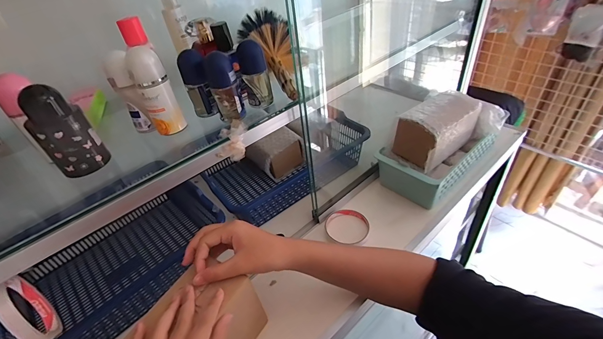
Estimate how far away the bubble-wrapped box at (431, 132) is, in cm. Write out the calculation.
Endpoints: (397, 155), (473, 98)
Real size: about 18.2 cm
Apparent size = sqrt((473 - 397)^2 + (155 - 98)^2) = 95 px
Focal length: about 290 px
Depth = focal length * real size / apparent size = 290 * 18.2 / 95 = 55.6 cm
